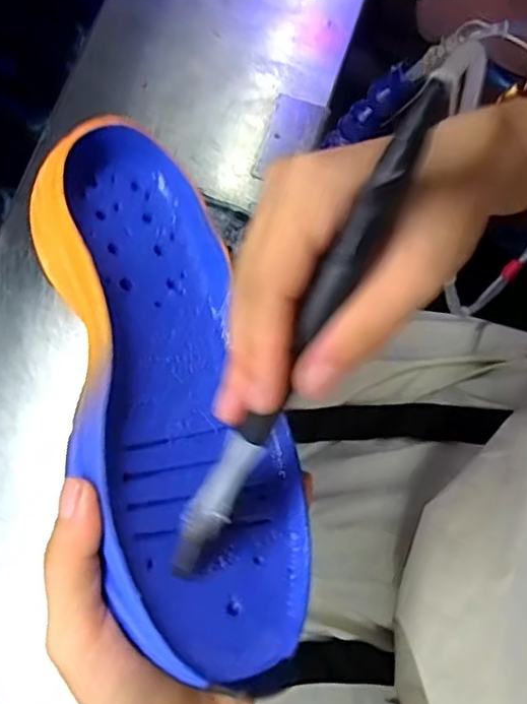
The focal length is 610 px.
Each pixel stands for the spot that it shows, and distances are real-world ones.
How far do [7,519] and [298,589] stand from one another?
1.101 ft

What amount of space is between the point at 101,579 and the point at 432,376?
342 mm

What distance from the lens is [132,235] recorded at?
28.9 cm

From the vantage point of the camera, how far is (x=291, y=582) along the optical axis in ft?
0.77

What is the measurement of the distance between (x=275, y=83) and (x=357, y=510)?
39.1 centimetres

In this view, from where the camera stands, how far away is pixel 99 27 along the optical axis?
58.3cm

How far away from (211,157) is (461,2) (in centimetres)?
41.7

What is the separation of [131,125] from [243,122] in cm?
29.2

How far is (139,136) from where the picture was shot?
29.3 centimetres

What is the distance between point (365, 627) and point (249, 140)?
412 millimetres

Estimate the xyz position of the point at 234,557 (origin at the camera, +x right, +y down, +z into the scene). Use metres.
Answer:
(-0.011, 0.078, 0.234)

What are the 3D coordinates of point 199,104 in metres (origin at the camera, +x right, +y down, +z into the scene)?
(-0.059, -0.228, 0.562)

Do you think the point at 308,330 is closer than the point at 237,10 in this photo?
Yes

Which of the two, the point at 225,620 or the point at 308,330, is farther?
the point at 225,620

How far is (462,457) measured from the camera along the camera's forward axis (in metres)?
0.39

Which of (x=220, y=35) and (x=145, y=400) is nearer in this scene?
(x=145, y=400)

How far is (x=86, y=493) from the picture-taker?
0.691 feet

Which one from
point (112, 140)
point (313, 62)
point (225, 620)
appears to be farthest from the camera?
point (313, 62)

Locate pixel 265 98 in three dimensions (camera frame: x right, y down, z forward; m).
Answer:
(0.002, -0.235, 0.566)

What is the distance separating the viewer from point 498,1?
708 mm

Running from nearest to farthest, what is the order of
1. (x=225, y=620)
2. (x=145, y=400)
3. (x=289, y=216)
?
1. (x=289, y=216)
2. (x=225, y=620)
3. (x=145, y=400)

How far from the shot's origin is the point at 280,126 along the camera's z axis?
0.56m

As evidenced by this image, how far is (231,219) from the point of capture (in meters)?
0.51
